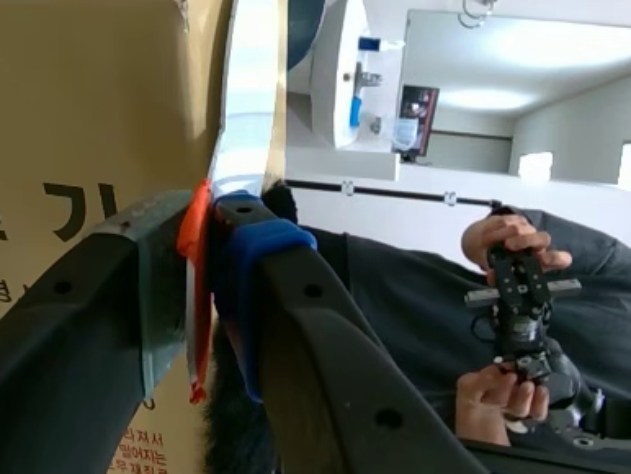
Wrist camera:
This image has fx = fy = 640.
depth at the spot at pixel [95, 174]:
4.7 in.
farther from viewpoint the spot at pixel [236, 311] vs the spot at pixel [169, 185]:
The spot at pixel [169, 185].
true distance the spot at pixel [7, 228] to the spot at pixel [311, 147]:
89.0 in.
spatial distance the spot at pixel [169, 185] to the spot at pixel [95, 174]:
0.6 in.
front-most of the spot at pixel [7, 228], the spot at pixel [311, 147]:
The spot at pixel [7, 228].
